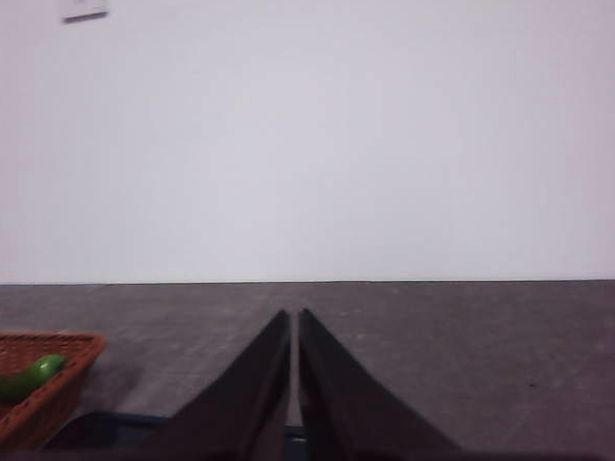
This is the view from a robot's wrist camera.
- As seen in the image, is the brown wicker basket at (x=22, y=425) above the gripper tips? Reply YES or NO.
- NO
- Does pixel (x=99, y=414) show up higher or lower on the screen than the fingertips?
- Lower
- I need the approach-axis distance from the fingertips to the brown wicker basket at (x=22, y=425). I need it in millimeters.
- 178 millimeters
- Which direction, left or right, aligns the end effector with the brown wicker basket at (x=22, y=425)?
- Left
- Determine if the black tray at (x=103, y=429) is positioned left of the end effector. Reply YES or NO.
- YES
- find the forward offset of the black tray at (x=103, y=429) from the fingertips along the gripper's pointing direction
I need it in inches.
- 8.7 inches
